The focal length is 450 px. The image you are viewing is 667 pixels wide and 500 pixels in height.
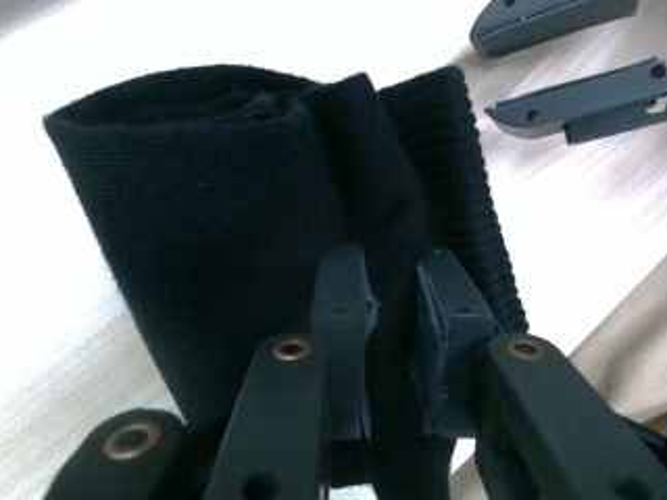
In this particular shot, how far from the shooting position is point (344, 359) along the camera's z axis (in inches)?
2.81

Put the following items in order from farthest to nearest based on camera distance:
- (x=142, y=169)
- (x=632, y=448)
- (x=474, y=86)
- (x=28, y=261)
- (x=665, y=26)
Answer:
(x=665, y=26) → (x=474, y=86) → (x=28, y=261) → (x=142, y=169) → (x=632, y=448)

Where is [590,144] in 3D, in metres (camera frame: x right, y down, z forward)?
(0.092, -0.037, 0.159)

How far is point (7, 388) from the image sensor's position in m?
0.109

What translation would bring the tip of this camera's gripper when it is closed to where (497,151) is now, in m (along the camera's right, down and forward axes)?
(0.042, -0.040, 0.033)

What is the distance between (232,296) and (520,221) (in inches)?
4.31

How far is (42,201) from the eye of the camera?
0.108 metres

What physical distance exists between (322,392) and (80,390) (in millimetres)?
83

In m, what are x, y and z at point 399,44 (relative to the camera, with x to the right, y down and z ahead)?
(0.019, -0.061, 0.133)

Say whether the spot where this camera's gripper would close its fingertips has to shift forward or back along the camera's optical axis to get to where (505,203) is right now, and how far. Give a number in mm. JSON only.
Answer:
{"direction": "forward", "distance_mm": 36}

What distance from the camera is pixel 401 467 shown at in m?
0.086

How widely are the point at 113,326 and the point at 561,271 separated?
5.70 inches

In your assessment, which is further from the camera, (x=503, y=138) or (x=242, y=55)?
(x=503, y=138)

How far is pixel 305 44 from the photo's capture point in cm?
12.4

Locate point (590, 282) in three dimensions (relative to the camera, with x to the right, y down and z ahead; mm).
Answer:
(95, 12, 164)

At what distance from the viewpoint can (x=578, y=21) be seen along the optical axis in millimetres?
117

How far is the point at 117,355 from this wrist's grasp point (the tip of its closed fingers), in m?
0.069

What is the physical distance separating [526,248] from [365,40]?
3.39 inches

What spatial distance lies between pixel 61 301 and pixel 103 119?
54 millimetres

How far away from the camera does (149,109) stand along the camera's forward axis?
8.1 centimetres

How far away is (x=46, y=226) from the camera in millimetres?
109

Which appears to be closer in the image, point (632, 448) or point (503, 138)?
point (632, 448)

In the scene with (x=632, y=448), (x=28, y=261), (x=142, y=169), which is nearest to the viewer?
(x=632, y=448)

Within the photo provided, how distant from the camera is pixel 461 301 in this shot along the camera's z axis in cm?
7.7

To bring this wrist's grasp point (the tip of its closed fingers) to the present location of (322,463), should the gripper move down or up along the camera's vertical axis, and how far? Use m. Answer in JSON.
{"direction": "down", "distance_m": 0.017}

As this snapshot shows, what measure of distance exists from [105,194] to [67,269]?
50mm

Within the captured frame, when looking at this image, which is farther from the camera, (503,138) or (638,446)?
(503,138)
